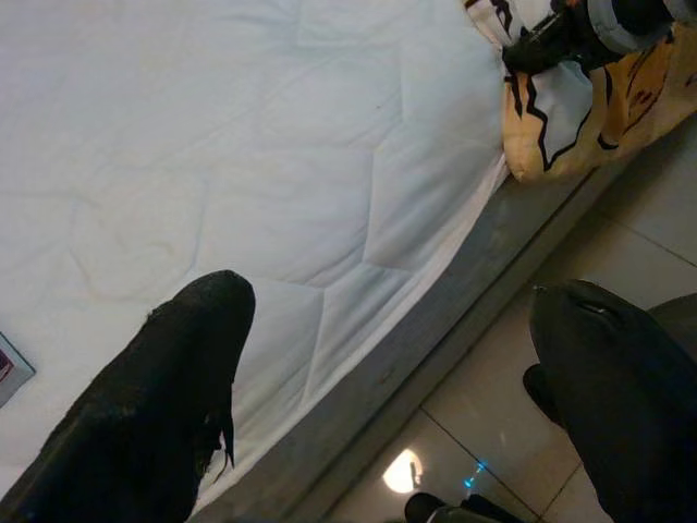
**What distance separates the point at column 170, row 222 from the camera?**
~32.3 centimetres

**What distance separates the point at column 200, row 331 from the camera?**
~7.3 centimetres

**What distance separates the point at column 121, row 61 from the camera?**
~41.6 centimetres

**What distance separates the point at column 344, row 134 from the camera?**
~34.0 centimetres

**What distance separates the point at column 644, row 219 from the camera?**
~89.1 centimetres

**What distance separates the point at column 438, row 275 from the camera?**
~35.8 centimetres

